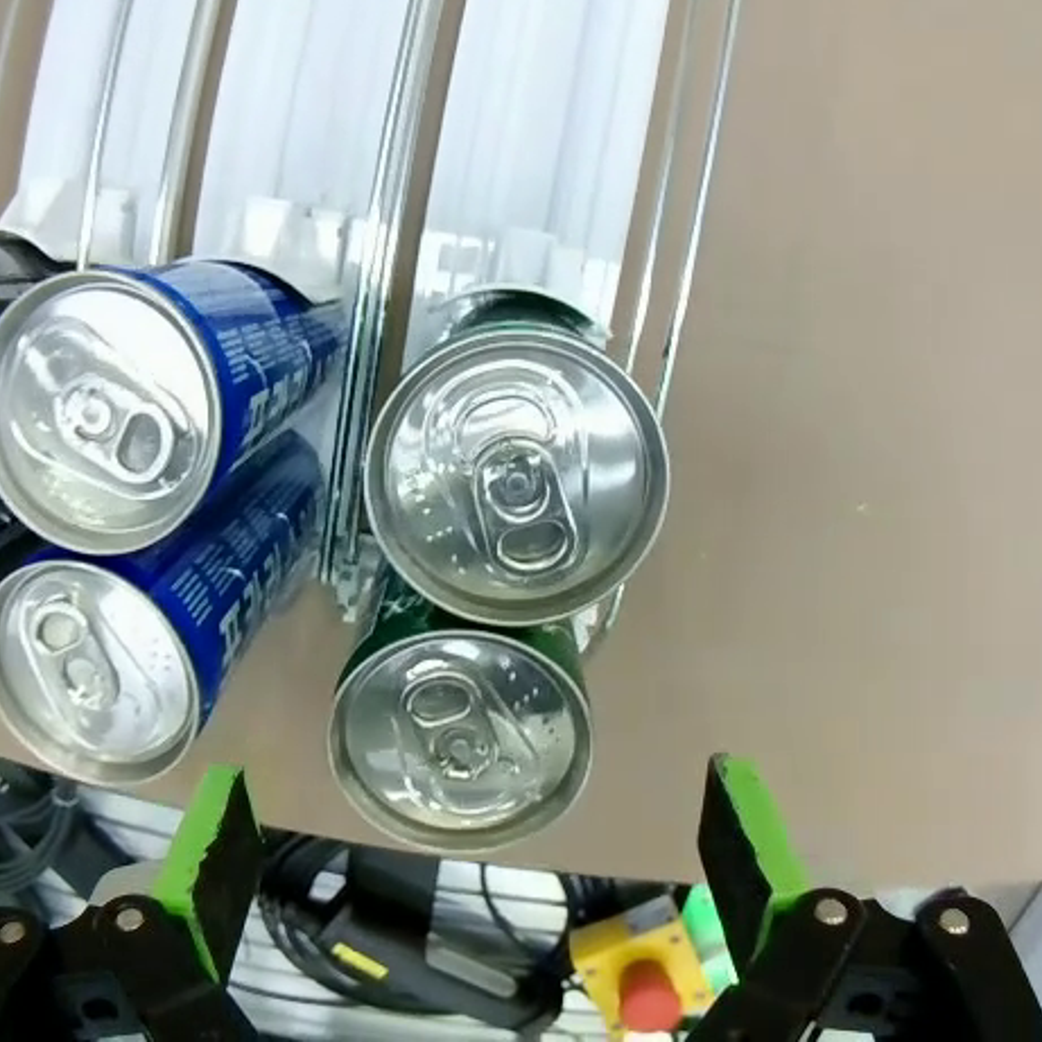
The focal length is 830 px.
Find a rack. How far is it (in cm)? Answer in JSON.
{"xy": [394, 252], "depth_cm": 25.3}
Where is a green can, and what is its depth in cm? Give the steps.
Location: (459, 737)
Opposite edges: (337, 688), (588, 763)
Size in the image = √((588 − 337)² + (763 − 688)²) = 262 px
Real size ≈ 5.1 cm
Distance from the camera = focal length × real size / size in the image = 830 × 5.1 / 262 = 16.2 cm
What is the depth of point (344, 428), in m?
0.27
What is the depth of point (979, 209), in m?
0.25
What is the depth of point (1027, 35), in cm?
23.0
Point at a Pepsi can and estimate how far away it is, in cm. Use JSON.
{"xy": [107, 656], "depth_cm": 14.8}
